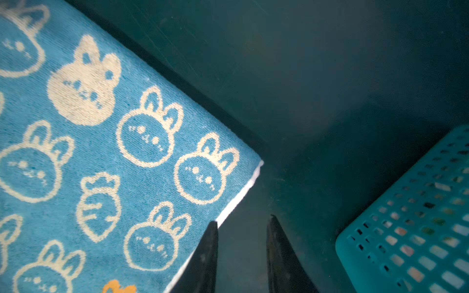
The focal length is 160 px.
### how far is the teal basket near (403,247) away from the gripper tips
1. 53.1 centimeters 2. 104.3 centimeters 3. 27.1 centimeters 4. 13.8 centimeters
4.

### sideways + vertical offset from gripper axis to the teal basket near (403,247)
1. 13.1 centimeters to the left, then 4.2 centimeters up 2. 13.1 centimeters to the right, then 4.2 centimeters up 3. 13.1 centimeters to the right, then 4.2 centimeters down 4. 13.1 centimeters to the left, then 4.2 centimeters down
3.

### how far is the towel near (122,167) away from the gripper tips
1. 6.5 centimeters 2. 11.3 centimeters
2.

